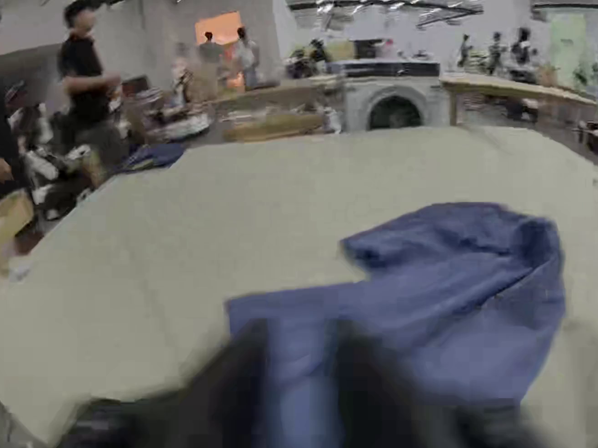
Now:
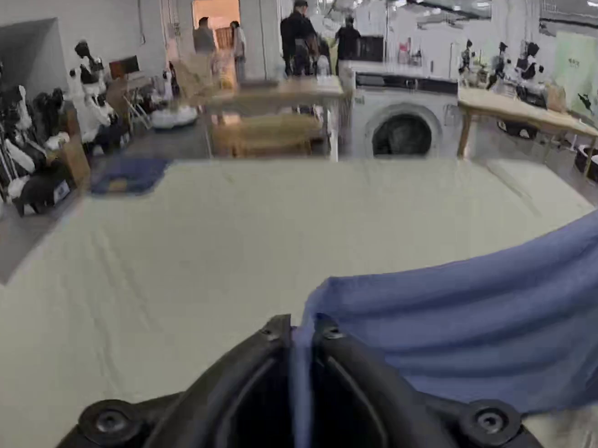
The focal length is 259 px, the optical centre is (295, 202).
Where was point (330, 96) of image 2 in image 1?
[325, 89]
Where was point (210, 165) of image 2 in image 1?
[221, 148]
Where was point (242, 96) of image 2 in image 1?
[246, 95]
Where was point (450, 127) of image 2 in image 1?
[435, 104]
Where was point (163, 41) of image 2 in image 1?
[170, 59]
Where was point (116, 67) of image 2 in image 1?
[127, 86]
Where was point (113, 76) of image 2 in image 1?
[126, 94]
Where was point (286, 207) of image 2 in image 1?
[284, 165]
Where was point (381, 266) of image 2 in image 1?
[361, 192]
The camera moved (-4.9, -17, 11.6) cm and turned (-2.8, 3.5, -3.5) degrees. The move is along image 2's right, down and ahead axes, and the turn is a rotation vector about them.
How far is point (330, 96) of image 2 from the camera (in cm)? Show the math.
In image 1: (325, 89)
Lens distortion: too large to triangulate
Depth ~ 125.1 cm
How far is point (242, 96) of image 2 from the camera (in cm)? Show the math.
In image 1: (246, 95)
Lens distortion: too large to triangulate
Depth ~ 125.7 cm
